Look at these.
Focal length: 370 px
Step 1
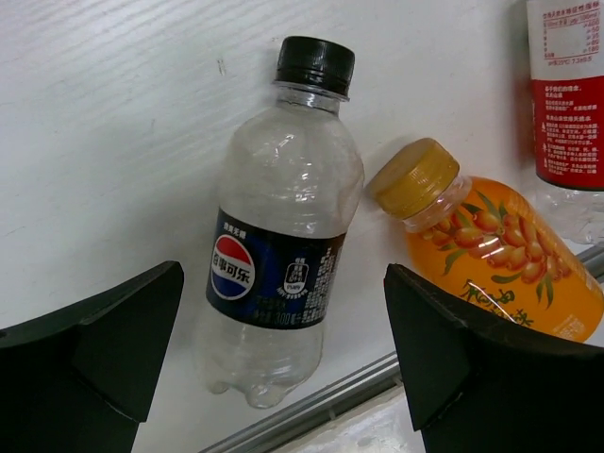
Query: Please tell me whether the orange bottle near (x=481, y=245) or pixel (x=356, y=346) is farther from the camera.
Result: Pixel (x=356, y=346)
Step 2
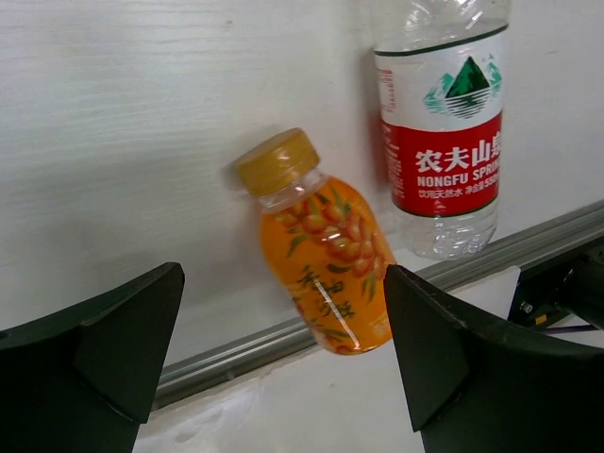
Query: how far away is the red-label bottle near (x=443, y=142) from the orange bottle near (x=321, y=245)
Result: Approx. 0.083 m
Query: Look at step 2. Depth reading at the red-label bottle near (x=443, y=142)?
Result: Approx. 0.187 m
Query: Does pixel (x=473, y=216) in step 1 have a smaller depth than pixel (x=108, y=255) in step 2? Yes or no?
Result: Yes
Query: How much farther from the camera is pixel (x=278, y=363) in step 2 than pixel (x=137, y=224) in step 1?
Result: 0.093 m
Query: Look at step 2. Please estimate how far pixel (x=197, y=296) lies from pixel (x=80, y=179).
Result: Approx. 0.090 m
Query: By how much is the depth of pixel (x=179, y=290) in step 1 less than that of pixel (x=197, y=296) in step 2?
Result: 0.067 m
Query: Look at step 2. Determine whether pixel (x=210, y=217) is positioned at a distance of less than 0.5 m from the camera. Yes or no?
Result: Yes
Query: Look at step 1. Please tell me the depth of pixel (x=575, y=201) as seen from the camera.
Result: Approx. 0.209 m
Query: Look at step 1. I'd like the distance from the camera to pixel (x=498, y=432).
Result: Approx. 0.069 m
